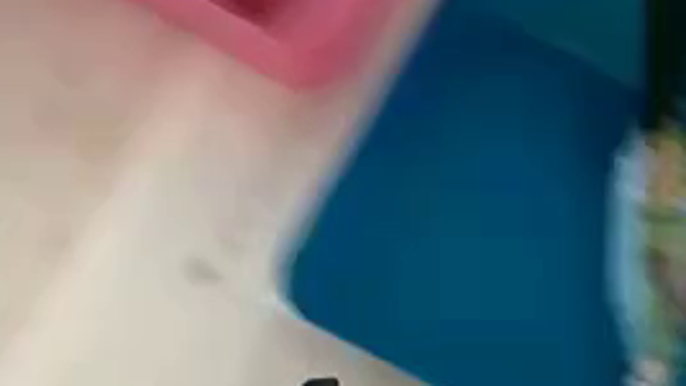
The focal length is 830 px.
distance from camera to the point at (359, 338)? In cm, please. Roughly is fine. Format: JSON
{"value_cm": 35}

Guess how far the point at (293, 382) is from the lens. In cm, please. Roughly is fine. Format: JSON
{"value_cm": 35}

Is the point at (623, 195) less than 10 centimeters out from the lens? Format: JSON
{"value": false}

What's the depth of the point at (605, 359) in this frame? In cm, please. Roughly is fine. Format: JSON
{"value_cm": 35}

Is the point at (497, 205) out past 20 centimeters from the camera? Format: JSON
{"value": true}

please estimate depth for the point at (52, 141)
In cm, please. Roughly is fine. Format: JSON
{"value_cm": 37}

